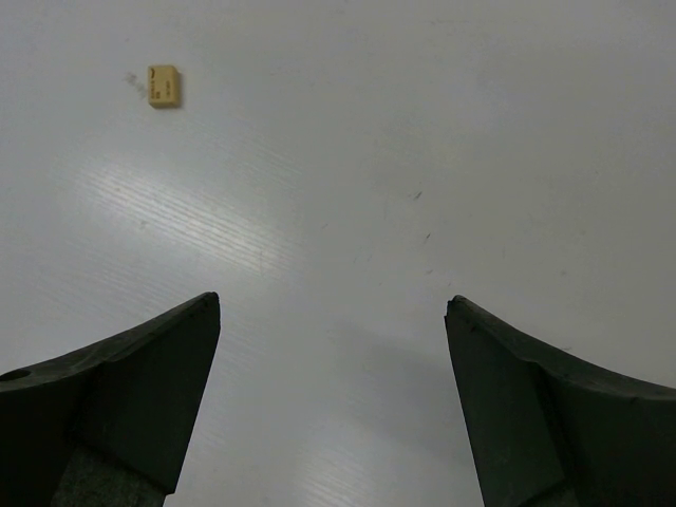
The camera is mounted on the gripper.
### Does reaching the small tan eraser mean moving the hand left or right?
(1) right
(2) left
(2)

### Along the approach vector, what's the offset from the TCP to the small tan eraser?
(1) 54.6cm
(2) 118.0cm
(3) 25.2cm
(3)

